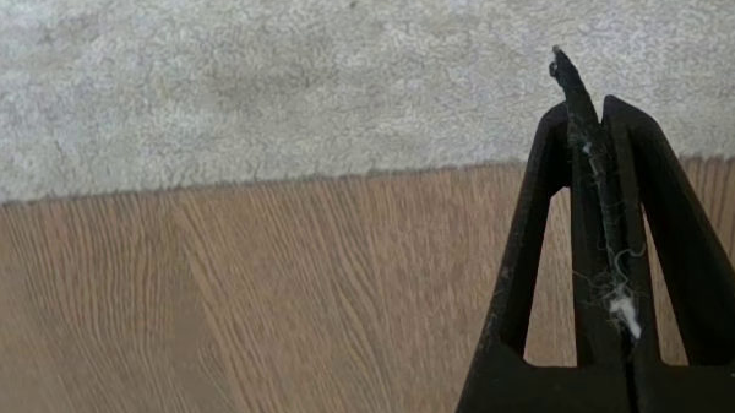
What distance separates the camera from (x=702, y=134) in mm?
449

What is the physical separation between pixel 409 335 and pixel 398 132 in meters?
0.164

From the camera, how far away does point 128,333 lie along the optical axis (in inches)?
25.09

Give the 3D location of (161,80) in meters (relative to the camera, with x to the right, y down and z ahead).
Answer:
(-0.123, -0.078, 0.516)

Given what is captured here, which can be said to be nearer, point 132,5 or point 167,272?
point 132,5

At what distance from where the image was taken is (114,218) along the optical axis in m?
0.586

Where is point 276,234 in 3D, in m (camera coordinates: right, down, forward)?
(-0.059, 0.018, 0.565)

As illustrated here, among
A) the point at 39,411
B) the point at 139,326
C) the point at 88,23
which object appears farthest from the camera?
the point at 39,411

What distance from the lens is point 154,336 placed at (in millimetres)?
632

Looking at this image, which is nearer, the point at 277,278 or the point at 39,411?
the point at 277,278

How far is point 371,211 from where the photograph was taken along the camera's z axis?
54.1 cm

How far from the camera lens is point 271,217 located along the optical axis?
0.558 meters

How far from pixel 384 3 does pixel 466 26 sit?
0.161ft

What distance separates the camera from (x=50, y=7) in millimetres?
509

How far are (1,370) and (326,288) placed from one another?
27.5 centimetres

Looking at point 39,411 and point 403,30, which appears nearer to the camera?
point 403,30

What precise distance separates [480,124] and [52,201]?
0.300 m

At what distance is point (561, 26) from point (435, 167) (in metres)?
0.121

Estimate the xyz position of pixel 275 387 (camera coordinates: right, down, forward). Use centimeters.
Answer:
(-6.6, 13.6, 63.5)

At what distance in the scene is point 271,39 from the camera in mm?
488

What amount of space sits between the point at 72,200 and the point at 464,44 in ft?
0.957

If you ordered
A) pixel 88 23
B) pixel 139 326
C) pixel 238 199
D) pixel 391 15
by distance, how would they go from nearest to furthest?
pixel 391 15, pixel 88 23, pixel 238 199, pixel 139 326

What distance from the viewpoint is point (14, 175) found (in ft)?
1.893
